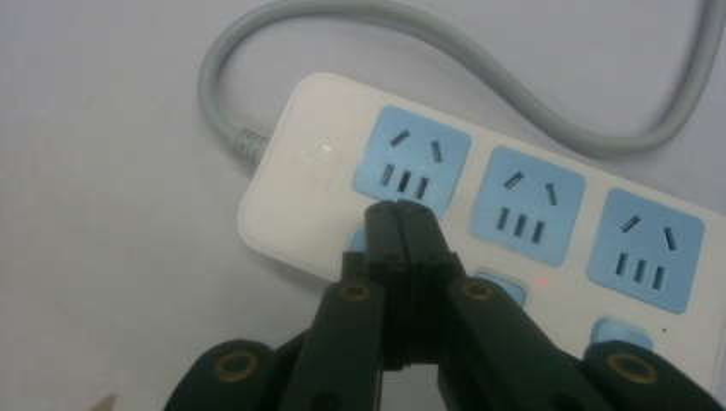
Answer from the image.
In terms of depth, which comes first from the camera: the point at (136, 384) or the point at (696, 286)? Answer in a sentence.
It's the point at (696, 286).
which one is more distant the point at (374, 112) or the point at (259, 23)
Answer in a sentence.
The farther one is the point at (259, 23).
Determine whether the point at (228, 100) is positioned farther from the camera than the small blue switch button near (357, 240). Return a boolean.
True
